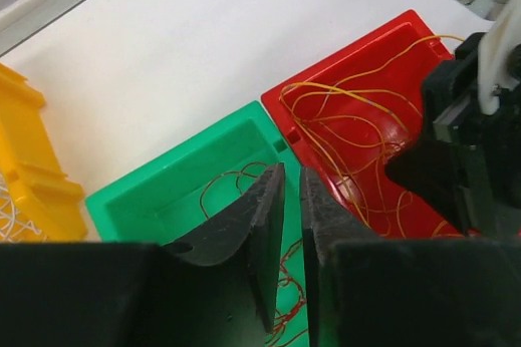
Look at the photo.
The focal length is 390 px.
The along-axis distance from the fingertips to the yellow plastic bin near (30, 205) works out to 1.3 inches.
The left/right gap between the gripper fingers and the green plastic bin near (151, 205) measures 4.1 inches left.
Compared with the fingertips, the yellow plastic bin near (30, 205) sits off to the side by 6.4 inches left.
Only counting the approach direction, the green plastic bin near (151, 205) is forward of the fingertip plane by 2.0 inches.
